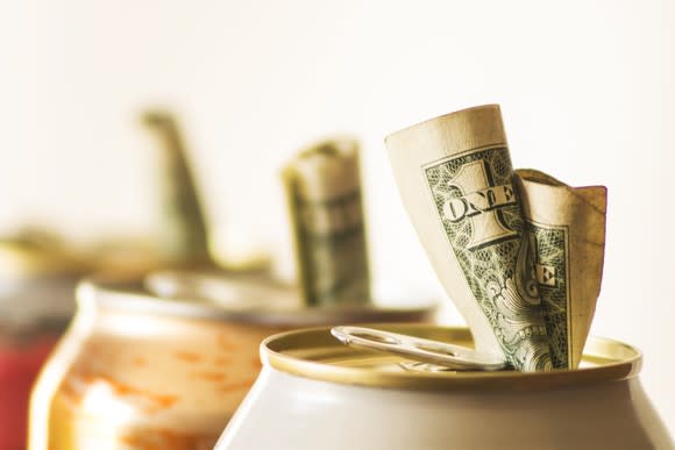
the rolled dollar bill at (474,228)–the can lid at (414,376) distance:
3 centimeters.
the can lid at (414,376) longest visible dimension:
5 centimeters.
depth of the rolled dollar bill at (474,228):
21 centimeters.
